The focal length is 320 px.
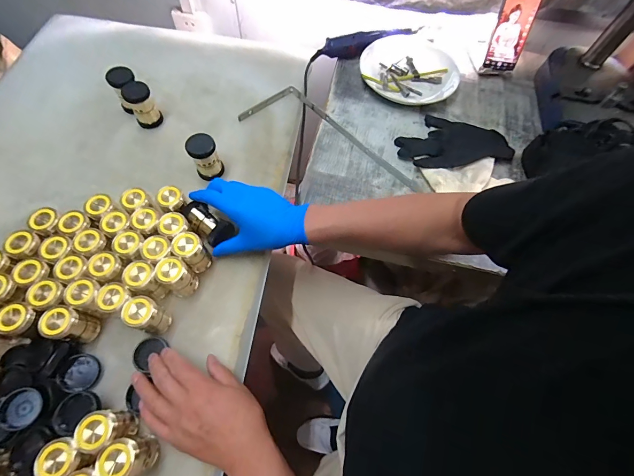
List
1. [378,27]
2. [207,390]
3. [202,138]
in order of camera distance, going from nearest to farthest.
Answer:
[207,390], [202,138], [378,27]

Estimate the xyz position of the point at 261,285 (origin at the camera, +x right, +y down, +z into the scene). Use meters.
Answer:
(-0.084, 0.072, 0.488)

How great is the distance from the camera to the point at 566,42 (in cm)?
74.8

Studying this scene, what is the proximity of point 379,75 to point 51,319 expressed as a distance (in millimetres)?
683

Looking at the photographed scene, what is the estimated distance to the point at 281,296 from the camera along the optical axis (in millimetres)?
642

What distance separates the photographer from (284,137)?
2.017ft

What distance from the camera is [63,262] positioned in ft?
1.36

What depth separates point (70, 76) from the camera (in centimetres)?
61.8

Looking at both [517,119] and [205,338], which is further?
[517,119]

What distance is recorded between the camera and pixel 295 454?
3.244 feet

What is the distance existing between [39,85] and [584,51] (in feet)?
3.51

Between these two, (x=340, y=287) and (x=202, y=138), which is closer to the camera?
(x=202, y=138)

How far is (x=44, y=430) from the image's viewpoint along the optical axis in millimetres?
370

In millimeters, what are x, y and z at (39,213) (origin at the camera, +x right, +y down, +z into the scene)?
(-383, -34, 444)

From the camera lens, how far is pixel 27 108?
56.8 centimetres

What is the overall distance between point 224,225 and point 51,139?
367mm

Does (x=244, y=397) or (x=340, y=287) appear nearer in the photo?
(x=244, y=397)

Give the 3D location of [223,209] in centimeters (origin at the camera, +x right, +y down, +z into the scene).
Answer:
(-13.0, -3.9, 44.7)

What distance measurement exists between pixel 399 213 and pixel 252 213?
20.4 centimetres

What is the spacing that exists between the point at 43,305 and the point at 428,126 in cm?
66.9

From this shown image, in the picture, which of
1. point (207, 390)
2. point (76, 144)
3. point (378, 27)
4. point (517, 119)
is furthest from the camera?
point (378, 27)

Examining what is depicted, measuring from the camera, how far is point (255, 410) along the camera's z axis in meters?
0.36

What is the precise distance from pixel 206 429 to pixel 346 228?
29.0cm
